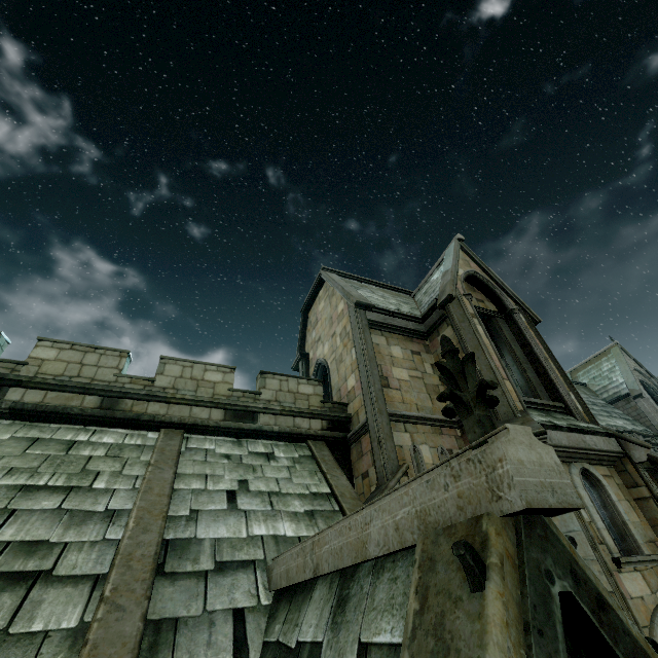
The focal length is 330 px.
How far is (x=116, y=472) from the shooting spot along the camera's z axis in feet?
22.2

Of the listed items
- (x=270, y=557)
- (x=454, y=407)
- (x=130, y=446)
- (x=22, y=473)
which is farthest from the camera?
(x=130, y=446)

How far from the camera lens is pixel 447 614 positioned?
1702mm

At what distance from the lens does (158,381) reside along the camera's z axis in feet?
30.8

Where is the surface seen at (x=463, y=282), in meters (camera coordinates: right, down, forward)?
(5.20, -1.81, 12.74)

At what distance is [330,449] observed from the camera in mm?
10320

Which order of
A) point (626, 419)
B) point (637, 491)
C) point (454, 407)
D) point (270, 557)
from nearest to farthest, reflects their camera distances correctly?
point (454, 407), point (270, 557), point (637, 491), point (626, 419)

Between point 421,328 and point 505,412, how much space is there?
4.56m

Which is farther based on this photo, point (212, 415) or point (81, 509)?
point (212, 415)

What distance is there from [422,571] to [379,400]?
24.4ft

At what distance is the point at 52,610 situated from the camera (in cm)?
405

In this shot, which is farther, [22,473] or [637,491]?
[637,491]

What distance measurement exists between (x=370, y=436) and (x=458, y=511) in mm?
7324

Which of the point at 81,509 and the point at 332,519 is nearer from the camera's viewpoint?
the point at 81,509

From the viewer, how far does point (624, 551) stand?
774 cm

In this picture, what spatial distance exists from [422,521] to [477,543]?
0.57 m

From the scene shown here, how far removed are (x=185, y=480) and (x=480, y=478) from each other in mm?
6891

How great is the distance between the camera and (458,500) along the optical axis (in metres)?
2.05

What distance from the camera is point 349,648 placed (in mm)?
2488

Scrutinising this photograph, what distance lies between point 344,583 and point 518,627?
2077 mm

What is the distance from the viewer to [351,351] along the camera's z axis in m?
12.1

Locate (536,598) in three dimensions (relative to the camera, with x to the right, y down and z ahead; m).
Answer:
(0.96, 1.24, 1.52)

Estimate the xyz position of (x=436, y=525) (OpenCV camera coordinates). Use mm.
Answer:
(709, 1299, 2170)
